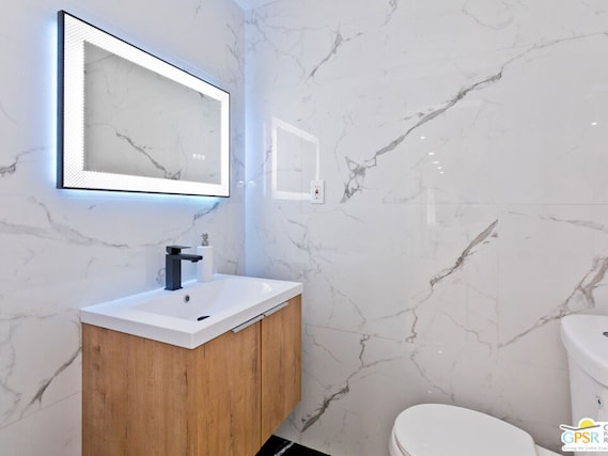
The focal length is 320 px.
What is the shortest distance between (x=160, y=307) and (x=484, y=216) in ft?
4.24

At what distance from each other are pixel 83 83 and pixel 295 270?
1.12 m

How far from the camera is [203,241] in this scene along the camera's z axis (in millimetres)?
1428

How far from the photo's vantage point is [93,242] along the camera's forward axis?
1064 mm

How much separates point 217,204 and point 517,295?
137 centimetres

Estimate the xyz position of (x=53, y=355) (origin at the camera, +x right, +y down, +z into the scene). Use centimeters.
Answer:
(-73, 37, 96)

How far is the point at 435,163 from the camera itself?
1.31 metres

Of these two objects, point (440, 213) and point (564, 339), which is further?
point (440, 213)

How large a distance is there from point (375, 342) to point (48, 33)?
1.60m

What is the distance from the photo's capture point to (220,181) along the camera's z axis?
1560 mm

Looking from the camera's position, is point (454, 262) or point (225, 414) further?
point (454, 262)

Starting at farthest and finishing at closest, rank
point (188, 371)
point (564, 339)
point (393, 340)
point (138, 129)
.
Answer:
point (393, 340)
point (138, 129)
point (564, 339)
point (188, 371)

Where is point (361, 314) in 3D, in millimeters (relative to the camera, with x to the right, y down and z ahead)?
(273, 406, 1470)

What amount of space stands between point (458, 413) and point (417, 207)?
80 centimetres

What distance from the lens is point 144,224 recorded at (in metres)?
1.23

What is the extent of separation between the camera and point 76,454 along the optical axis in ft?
3.36

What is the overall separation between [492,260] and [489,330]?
0.28 meters

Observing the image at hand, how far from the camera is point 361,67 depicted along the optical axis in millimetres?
1447

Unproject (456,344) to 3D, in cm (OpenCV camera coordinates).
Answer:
(64, 49, 129)

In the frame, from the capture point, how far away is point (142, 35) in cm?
121

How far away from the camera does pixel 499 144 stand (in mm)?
1211

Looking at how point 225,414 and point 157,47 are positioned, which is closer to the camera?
point 225,414

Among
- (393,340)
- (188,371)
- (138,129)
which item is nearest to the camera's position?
(188,371)
